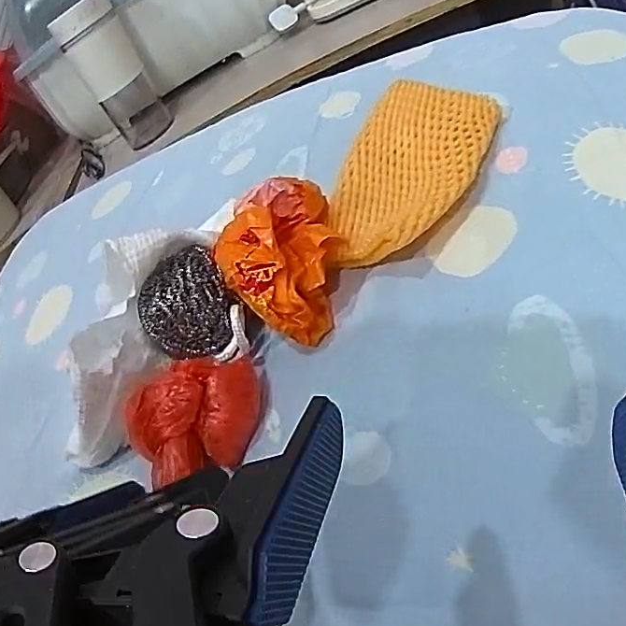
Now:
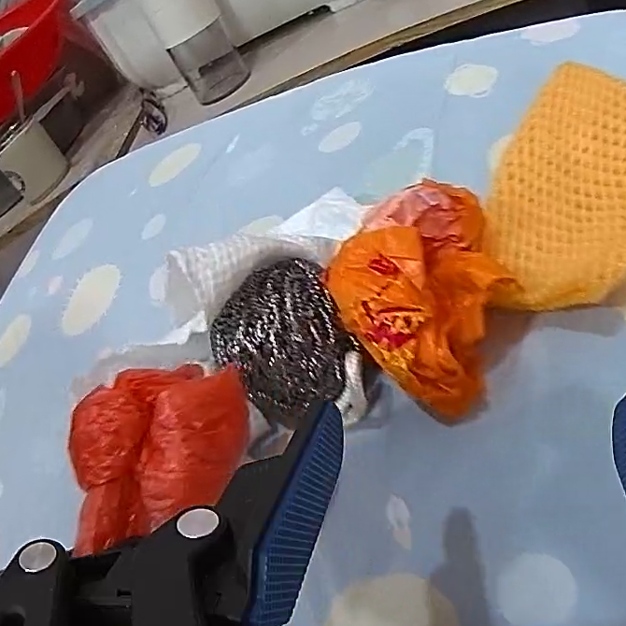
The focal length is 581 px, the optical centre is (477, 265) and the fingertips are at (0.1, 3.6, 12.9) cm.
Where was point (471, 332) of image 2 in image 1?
[315, 280]
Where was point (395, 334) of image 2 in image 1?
[258, 283]
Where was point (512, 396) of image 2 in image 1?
[349, 327]
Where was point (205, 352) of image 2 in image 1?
[133, 317]
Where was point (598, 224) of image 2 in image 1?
[412, 197]
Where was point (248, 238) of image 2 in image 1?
[161, 230]
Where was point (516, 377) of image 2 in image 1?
[353, 313]
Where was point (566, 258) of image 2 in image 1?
[385, 223]
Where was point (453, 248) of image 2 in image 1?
[302, 224]
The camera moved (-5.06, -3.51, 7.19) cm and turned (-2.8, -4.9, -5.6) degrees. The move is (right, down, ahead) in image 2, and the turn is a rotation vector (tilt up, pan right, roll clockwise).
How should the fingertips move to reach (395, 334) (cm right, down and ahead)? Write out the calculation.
Match in image 1: (258, 283)
Lens distortion: small
Without the rotation = (258, 283) rotated by (2.8, 4.9, 5.6) degrees = (314, 236)
Disparity in y = 236 − 334 = -98 px
Pixels from centre = 236 − 265 = -29 px
Depth = (focal length × move down − pixels from centre × move ahead) ÷ disparity = (581 × (-3.51) − (-29) × 7.19) ÷ (-98) = (-2039.31 − (-208.51)) ÷ (-98) = -1830.8 ÷ (-98) = 18.7 cm
Right of the camera = (x − centre x) × depth ÷ focal length = (395 − 477) × 18.7 ÷ 581 = -2.6 cm
Down from the camera = (y − centre y) × depth ÷ focal length = (334 − 265) × 18.7 ÷ 581 = 2.2 cm
From the fingertips = (right, down, depth) − fingertips = (-2.6, 2.2, 18.7) − (0.1, 3.6, 12.9) = (-2.7, -1.4, 5.8) cm
Between the fingers? no
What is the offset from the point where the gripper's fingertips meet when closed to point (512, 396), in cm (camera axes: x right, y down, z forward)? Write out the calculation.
Match in image 1: (349, 327)
Lens distortion: small
Without the rotation = (349, 327) rotated by (2.8, 4.9, 5.6) degrees = (397, 288)
Disparity in x = 397 − 512 = -115 px
Pixels from centre = 397 − 477 = -80 px
Depth = (focal length × move right − pixels from centre × move ahead) ÷ disparity = (581 × (-5.06) − (-80) × 7.19) ÷ (-115) = (-2939.86 − (-575.2)) ÷ (-115) = -2364.66 ÷ (-115) = 20.6 cm
Right of the camera = (x − centre x) × depth ÷ focal length = (512 − 477) × 20.6 ÷ 581 = 1.2 cm
Down from the camera = (y − centre y) × depth ÷ focal length = (396 − 265) × 20.6 ÷ 581 = 4.6 cm
From the fingertips = (right, down, depth) − fingertips = (1.2, 4.6, 20.6) − (0.1, 3.6, 12.9) = (1.1, 1.0, 7.7) cm
Between the fingers? no
